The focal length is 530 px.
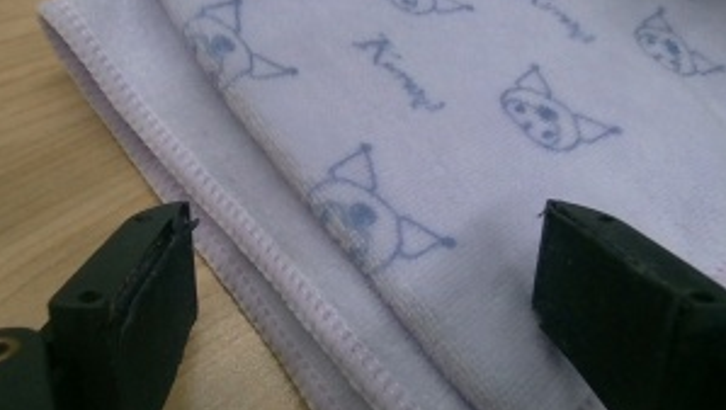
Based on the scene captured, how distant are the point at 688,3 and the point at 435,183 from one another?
13.7cm

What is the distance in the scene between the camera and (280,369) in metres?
0.110

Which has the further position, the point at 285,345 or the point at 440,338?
the point at 285,345

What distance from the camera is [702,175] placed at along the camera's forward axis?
13.0 cm

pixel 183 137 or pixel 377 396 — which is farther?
pixel 183 137

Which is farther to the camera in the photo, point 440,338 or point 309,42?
point 309,42

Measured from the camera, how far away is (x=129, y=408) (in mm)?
65

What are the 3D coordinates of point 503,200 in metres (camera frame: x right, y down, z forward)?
(0.027, -0.001, 0.105)

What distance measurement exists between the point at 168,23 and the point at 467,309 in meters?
0.099

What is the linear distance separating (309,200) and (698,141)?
0.099 metres

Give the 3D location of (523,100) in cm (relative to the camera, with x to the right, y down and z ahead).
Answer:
(3.7, -2.4, 12.6)

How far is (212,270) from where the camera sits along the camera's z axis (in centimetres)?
11.7

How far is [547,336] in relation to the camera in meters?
0.095

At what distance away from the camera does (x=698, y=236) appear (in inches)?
4.64

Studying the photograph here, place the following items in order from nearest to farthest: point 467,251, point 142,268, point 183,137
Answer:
1. point 142,268
2. point 467,251
3. point 183,137

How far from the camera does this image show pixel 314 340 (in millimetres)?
108

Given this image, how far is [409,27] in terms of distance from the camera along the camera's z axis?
141mm

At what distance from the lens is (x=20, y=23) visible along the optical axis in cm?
14.1

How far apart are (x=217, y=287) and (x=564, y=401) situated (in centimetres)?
7.2

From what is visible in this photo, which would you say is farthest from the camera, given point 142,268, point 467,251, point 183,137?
point 183,137

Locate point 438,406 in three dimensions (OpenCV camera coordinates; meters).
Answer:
(0.012, 0.033, 0.087)

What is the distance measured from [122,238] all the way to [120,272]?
11 mm

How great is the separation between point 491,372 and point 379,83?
69 millimetres
